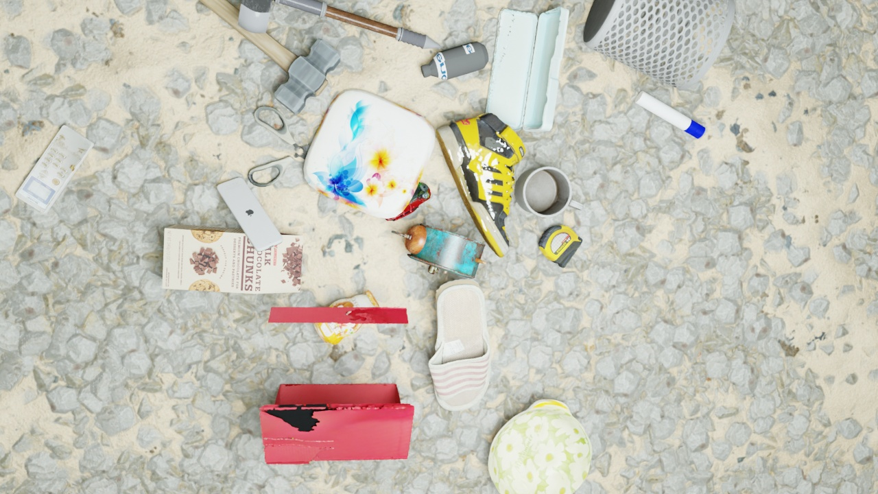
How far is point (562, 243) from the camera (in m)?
1.09
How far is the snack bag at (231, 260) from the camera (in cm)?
101.5
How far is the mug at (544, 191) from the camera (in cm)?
107.5
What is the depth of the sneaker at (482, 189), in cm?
104.6
